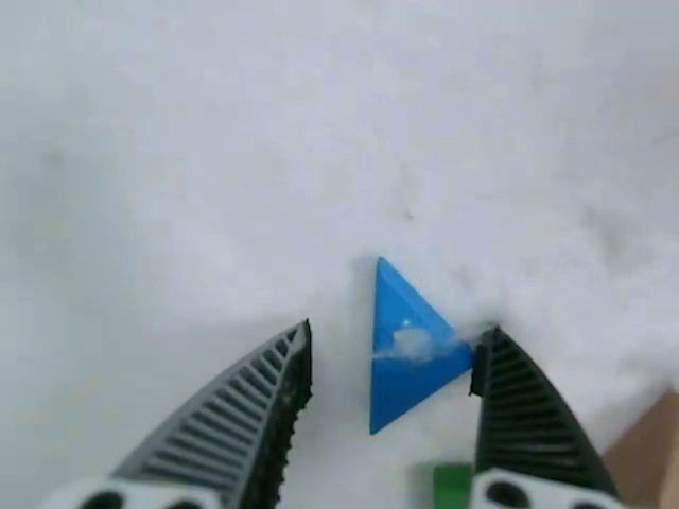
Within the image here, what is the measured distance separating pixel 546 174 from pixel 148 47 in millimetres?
82

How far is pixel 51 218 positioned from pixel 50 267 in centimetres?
1.2

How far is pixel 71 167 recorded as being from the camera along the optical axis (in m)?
0.105

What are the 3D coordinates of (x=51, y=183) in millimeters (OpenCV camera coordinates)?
(-64, -16, 106)

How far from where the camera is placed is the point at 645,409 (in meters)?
0.110

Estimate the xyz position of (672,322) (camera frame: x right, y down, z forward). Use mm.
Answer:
(71, 14, 102)

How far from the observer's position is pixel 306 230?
0.341 ft

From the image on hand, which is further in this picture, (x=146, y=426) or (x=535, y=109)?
(x=146, y=426)

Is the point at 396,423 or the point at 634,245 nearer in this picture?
the point at 634,245

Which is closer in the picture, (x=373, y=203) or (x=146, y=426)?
(x=373, y=203)

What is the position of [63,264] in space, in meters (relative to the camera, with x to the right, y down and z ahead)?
(-0.065, 0.002, 0.113)

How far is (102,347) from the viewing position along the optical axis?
120 millimetres

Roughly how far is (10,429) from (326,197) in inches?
4.44

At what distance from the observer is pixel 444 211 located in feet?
0.325

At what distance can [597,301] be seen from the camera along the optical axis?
0.102 m

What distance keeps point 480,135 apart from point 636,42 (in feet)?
0.100

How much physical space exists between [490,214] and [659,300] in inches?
1.59

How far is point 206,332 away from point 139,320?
1.7cm

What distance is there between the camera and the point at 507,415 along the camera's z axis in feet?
0.296

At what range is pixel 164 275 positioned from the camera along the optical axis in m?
0.111

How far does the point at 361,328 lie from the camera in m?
0.111
